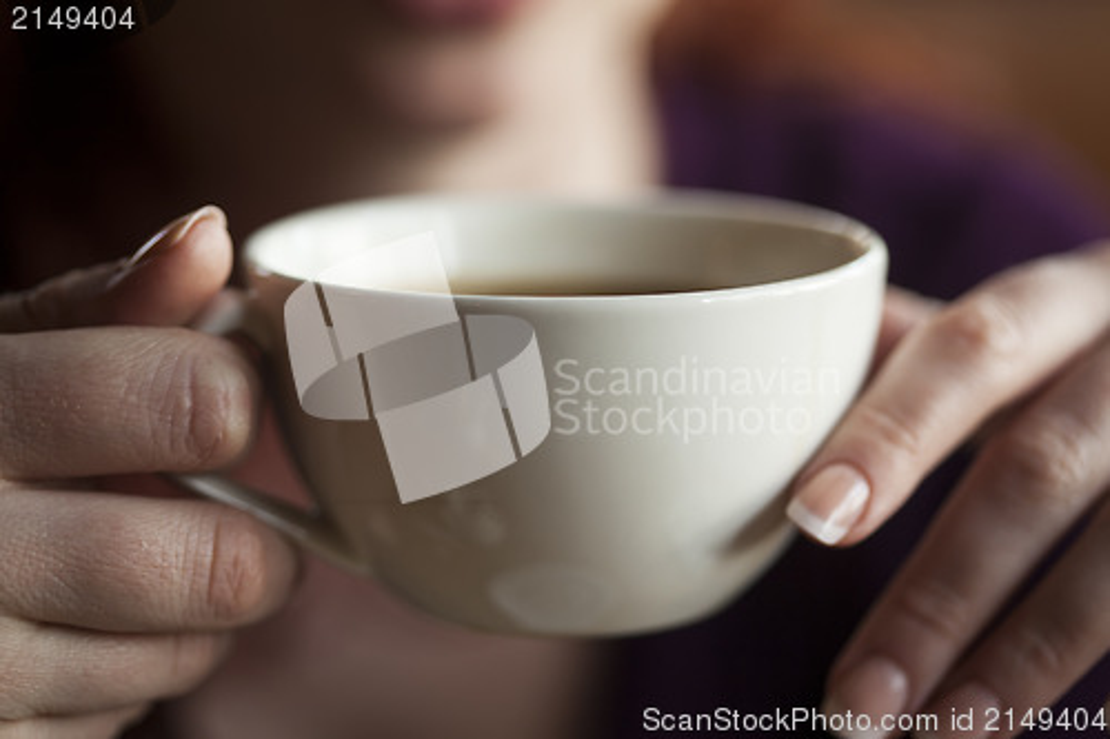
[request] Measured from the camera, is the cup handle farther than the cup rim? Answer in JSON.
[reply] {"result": false}
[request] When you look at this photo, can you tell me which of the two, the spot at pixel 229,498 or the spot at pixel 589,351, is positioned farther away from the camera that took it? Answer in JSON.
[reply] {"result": "spot at pixel 229,498"}
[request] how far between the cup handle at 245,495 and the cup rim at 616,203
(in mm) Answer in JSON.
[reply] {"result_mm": 89}
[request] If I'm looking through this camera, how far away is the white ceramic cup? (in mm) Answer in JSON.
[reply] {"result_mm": 214}
